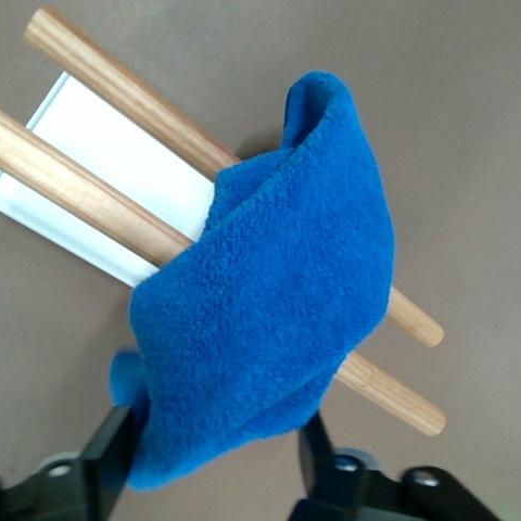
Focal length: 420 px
For the TCP to aim directly at the plush bright blue cloth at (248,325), the required in-plane correction is 0.01 meters right and 0.05 meters up.
